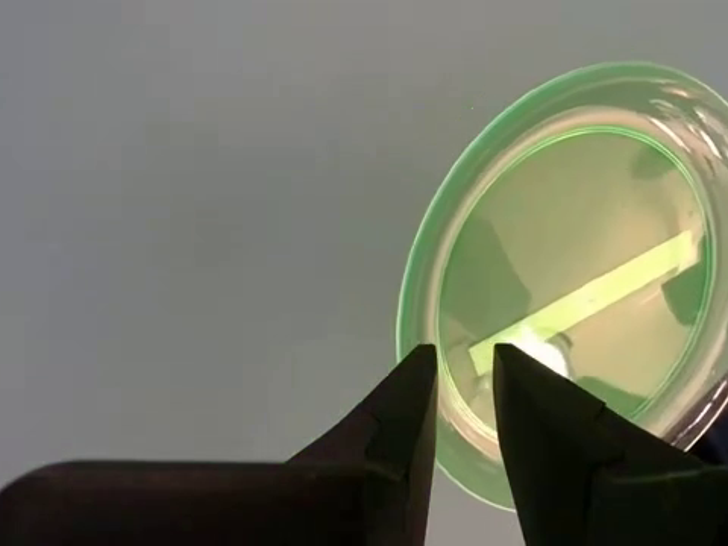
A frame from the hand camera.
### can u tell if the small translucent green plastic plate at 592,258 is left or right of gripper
right

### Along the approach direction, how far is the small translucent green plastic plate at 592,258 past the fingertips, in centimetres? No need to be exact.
approx. 7 centimetres

